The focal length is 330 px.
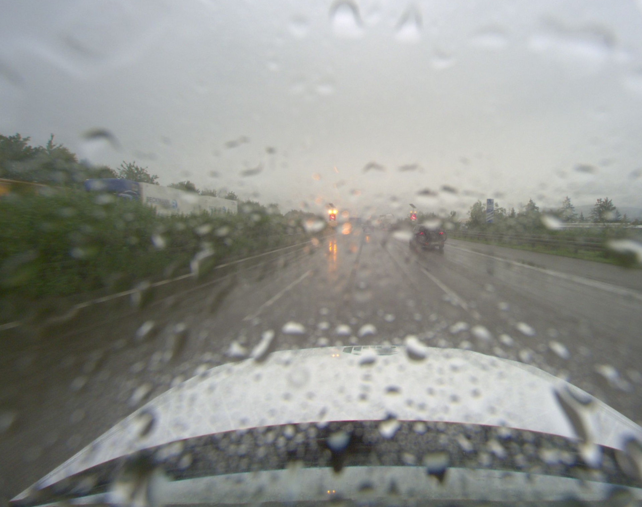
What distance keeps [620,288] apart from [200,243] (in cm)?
1346

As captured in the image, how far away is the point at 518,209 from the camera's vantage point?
26472 mm

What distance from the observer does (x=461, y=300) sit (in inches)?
244

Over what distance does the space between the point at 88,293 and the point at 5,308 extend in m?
1.50

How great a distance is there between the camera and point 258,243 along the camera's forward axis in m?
20.5

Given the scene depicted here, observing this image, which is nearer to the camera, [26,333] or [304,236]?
[26,333]

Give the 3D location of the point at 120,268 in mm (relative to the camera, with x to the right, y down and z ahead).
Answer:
(-5148, 315, 9452)

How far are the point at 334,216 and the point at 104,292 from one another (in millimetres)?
69254

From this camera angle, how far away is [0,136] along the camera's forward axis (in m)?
30.0

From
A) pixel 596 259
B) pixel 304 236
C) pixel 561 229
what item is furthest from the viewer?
pixel 304 236

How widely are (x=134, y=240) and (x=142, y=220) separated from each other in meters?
0.62

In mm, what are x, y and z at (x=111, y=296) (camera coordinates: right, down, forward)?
(-4535, 874, 8045)

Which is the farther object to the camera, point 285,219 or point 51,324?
point 285,219

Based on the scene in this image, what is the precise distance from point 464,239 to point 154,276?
85.4 feet

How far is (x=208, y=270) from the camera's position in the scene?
39.1 feet

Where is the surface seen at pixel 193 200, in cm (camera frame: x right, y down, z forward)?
(-1102, -483, 3059)

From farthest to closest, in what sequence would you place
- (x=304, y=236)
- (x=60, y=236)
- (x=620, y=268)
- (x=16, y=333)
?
(x=304, y=236), (x=620, y=268), (x=60, y=236), (x=16, y=333)

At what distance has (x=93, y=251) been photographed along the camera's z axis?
877cm

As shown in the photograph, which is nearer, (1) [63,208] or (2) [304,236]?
(1) [63,208]

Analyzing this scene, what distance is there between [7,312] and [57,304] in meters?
0.91

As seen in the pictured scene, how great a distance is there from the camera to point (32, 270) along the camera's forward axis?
7353mm

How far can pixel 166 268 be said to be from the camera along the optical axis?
450 inches

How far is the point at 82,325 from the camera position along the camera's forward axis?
8.59 metres
